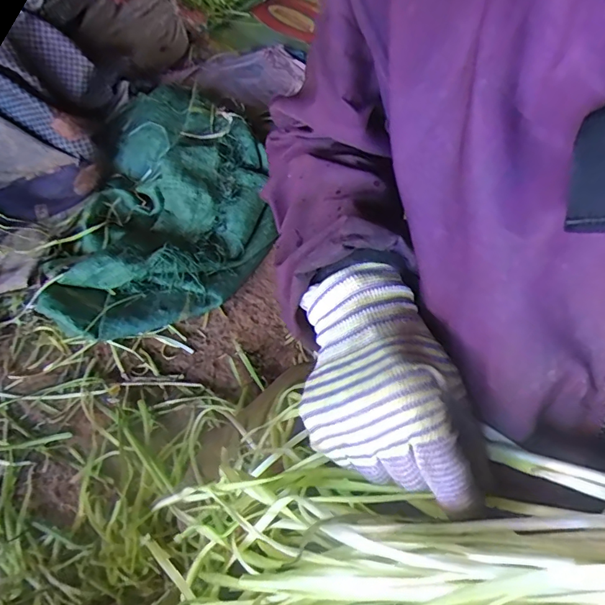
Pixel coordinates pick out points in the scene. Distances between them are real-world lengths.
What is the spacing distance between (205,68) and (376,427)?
1.050 meters

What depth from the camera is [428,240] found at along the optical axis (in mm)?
259

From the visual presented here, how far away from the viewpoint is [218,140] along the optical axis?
0.851 meters

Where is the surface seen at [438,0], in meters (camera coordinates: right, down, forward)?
(0.059, -0.130, 0.211)

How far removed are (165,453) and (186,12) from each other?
97.4 cm

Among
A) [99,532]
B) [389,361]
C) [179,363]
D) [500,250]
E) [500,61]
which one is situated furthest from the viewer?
[179,363]

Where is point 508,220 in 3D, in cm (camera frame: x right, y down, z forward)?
(9.1, -3.6, 21.7)

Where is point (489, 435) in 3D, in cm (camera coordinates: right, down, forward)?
(10.4, 7.4, 27.4)

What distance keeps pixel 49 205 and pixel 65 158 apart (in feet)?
0.279

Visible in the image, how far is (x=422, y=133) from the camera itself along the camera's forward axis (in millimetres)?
249

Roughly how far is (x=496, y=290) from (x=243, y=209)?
625mm

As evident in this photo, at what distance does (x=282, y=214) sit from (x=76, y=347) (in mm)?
503

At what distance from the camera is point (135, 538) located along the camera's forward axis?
543mm

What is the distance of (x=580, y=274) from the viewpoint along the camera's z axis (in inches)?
9.16

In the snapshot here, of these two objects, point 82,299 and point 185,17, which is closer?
point 82,299

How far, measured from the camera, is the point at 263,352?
70.9cm

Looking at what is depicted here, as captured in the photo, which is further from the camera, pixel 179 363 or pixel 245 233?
pixel 245 233

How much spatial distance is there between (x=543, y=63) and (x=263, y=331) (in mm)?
566

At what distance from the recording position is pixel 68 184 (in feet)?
2.831

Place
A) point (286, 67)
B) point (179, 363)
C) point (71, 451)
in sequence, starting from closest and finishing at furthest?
point (71, 451) → point (179, 363) → point (286, 67)

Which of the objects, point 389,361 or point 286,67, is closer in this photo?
point 389,361

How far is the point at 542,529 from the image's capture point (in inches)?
9.12

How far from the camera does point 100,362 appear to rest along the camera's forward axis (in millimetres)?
713
